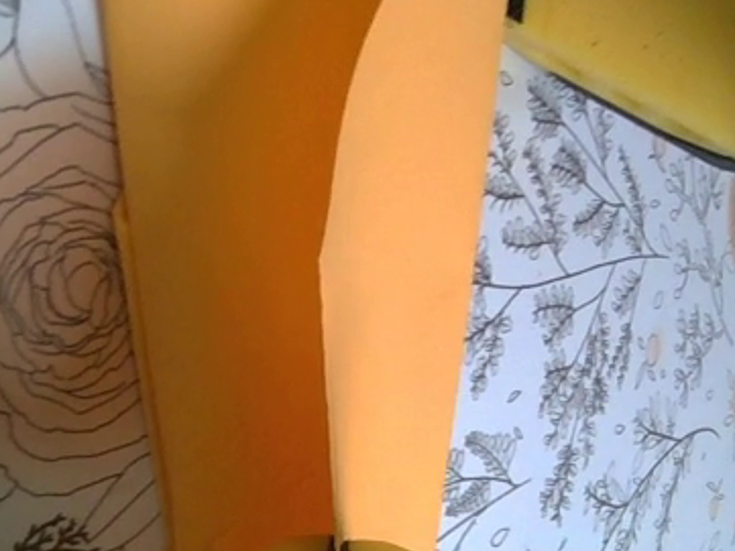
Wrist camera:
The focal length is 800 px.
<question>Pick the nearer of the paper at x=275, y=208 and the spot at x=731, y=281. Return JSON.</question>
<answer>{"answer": "paper at x=275, y=208"}</answer>
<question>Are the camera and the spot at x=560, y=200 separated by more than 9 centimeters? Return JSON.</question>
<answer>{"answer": true}</answer>
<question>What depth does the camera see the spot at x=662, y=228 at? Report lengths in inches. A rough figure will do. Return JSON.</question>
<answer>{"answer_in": 9}</answer>
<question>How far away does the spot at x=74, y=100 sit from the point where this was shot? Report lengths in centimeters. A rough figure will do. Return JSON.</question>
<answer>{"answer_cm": 8}</answer>
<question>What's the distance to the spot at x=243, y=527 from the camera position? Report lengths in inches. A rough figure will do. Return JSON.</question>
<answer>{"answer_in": 4}</answer>
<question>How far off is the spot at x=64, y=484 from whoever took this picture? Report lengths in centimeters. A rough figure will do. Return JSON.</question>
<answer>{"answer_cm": 8}</answer>
